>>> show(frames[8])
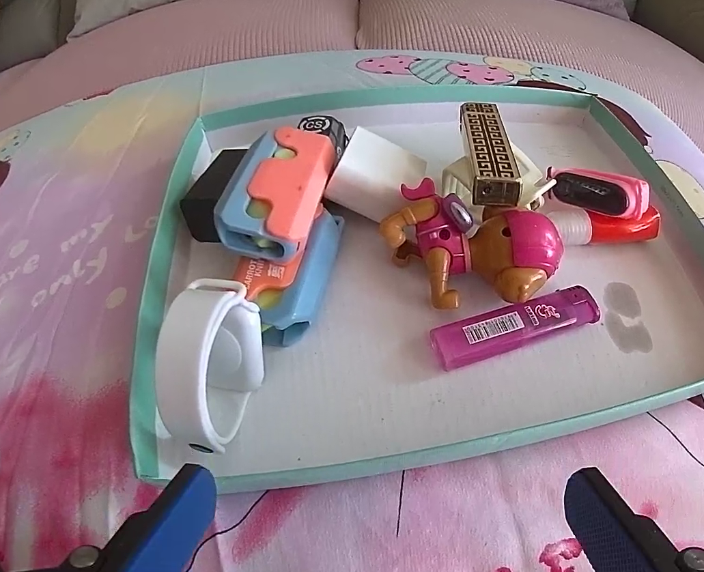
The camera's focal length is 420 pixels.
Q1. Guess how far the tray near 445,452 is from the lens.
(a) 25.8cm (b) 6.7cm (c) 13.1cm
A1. c

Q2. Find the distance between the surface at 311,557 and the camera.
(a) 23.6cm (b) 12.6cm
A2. b

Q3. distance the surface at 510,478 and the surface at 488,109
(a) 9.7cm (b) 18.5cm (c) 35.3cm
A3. b

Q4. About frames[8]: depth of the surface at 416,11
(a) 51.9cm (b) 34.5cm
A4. a

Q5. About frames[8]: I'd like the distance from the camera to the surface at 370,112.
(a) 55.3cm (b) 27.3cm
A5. b

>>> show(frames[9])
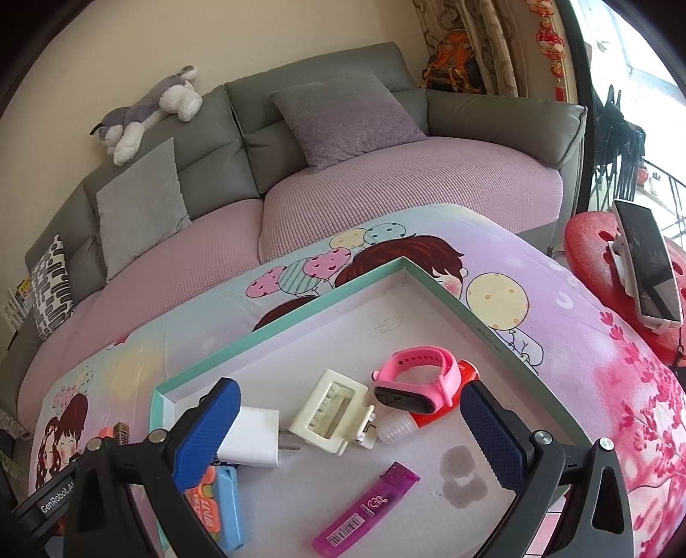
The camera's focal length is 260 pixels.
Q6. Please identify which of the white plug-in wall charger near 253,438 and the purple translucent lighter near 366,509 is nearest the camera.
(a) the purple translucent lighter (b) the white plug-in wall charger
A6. a

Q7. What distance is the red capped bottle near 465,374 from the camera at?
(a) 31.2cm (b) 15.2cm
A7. b

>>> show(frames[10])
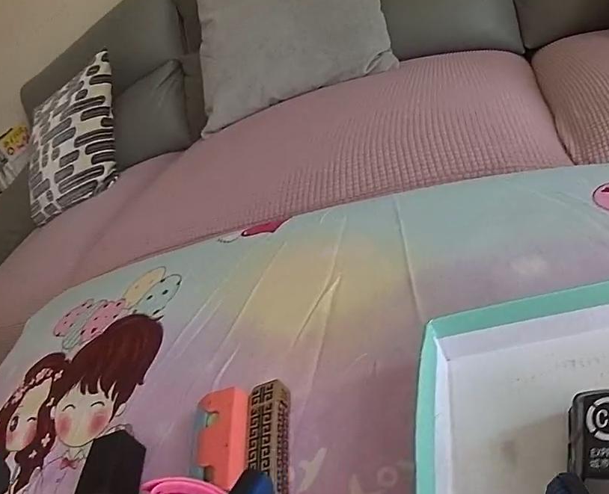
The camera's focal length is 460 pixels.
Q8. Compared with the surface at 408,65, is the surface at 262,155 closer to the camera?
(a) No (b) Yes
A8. b

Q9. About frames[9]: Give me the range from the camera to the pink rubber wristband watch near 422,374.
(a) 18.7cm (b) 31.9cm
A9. a

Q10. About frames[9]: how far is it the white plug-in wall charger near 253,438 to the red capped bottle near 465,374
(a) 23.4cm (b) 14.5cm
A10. b

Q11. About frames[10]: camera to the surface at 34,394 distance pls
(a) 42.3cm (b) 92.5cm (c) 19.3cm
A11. a

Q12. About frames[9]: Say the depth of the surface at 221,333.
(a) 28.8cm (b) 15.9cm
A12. a

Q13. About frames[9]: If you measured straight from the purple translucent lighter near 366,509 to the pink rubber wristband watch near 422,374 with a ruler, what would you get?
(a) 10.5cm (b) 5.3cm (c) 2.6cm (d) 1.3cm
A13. a

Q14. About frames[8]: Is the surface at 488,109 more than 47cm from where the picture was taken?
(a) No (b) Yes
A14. a

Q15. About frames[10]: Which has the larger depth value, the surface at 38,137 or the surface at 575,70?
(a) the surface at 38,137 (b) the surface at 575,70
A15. a

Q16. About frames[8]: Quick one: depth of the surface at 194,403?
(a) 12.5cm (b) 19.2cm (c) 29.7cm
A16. a

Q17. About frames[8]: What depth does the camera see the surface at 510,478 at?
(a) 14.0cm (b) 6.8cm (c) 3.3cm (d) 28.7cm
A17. a

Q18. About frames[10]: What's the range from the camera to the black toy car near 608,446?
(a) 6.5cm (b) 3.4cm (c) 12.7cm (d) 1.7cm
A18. c

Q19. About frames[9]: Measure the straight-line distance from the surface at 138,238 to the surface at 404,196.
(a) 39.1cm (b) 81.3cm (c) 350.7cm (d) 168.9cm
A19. b

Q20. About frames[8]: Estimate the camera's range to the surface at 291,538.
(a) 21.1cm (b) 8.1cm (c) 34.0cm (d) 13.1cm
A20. d

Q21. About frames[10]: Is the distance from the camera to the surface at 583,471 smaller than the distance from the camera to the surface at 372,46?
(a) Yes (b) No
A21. a

